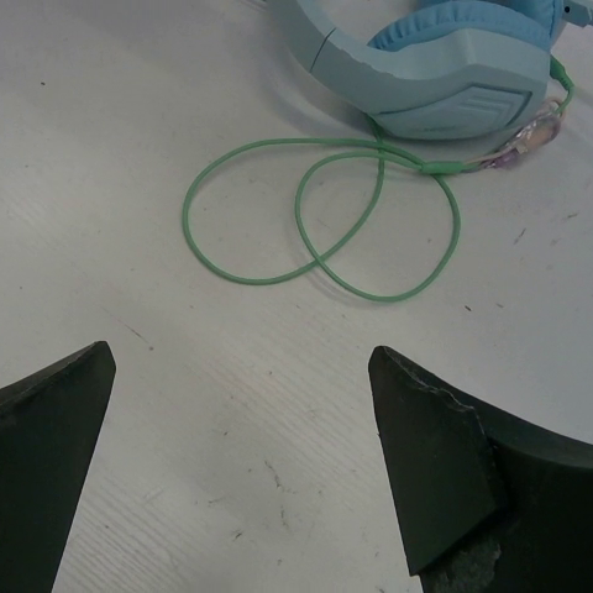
- TCP lateral offset to the headphones (mm; count right as positive): +115
- end effector to the padded earcup at pixel (435,21) axial (mm): 214
- side offset from the gripper to the padded earcup at pixel (435,21) (mm; count right as positive): +104
- the headphones forward separation from the fingertips along the gripper's pointing direction (mm): 193
